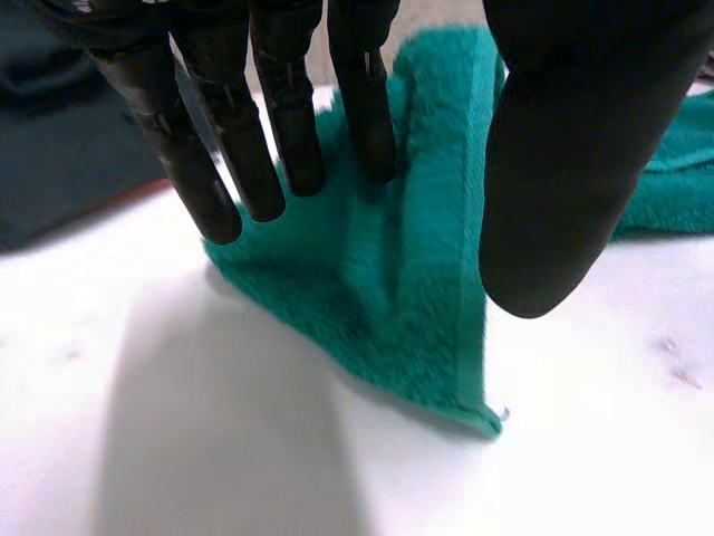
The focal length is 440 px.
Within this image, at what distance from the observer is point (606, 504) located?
11.4 cm

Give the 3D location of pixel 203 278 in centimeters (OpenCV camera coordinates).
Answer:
(-7.7, 0.3, 21.7)

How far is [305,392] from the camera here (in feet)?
0.495

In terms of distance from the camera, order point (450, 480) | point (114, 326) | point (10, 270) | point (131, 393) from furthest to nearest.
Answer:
point (10, 270), point (114, 326), point (131, 393), point (450, 480)

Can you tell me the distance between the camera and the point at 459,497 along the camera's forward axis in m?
0.117

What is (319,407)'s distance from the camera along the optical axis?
0.145 meters

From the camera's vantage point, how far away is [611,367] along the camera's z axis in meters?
0.152

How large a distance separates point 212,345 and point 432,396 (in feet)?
0.295

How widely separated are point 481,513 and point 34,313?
0.203 meters

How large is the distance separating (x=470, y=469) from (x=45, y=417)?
139 millimetres

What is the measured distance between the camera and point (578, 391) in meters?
0.144

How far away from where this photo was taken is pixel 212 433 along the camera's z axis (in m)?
0.137

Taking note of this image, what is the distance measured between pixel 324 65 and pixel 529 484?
70.7 cm

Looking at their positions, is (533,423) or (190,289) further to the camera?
(190,289)

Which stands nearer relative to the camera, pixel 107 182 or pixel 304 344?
pixel 304 344

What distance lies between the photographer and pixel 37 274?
0.227 metres

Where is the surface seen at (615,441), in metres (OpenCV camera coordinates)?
(0.076, 0.050, 0.129)

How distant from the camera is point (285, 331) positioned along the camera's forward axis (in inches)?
7.08

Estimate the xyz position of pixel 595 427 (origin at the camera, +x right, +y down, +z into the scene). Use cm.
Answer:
(7.3, 4.8, 13.3)

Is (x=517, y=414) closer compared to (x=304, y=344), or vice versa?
(x=517, y=414)

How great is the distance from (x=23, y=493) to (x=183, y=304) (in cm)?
9.1

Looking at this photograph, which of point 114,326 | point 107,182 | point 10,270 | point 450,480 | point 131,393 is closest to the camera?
point 450,480

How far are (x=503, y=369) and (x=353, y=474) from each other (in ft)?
0.214
